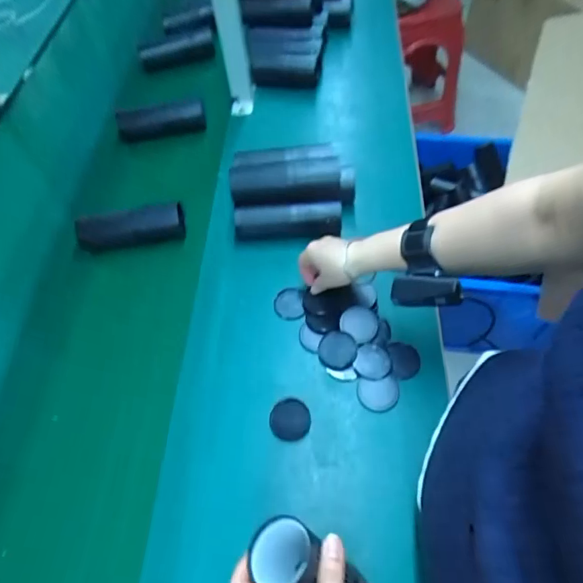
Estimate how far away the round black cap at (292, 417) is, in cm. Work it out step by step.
Edges: (290, 397), (290, 442)
Physical span ~ 5.4 cm
Apparent span = 442 - 397 = 45 px
Focal length ~ 450 px
Depth = focal length * physical span / apparent span = 450 * 5.4 / 45 = 54.0 cm
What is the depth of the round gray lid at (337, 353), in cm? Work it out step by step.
Edges: (337, 331), (337, 370)
Physical span ~ 5.2 cm
Apparent span = 370 - 331 = 39 px
Depth = focal length * physical span / apparent span = 450 * 5.2 / 39 = 60.0 cm
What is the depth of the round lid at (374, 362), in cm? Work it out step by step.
Edges: (353, 364), (391, 364)
Physical span ~ 4.9 cm
Apparent span = 391 - 353 = 38 px
Depth = focal length * physical span / apparent span = 450 * 4.9 / 38 = 58.0 cm
